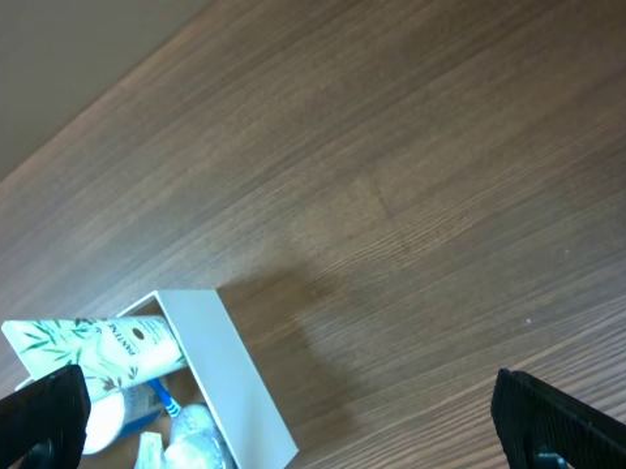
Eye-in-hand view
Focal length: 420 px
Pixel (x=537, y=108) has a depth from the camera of 15 inches.
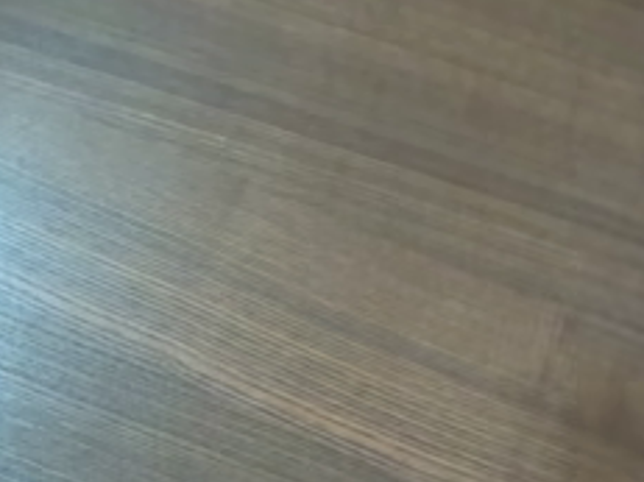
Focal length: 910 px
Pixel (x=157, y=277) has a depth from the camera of 17 inches.
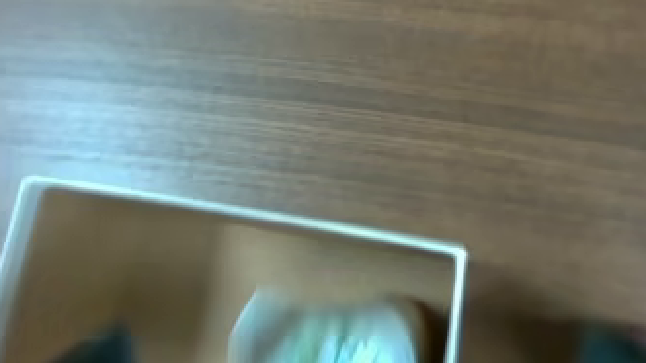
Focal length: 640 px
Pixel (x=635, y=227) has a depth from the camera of 13 inches.
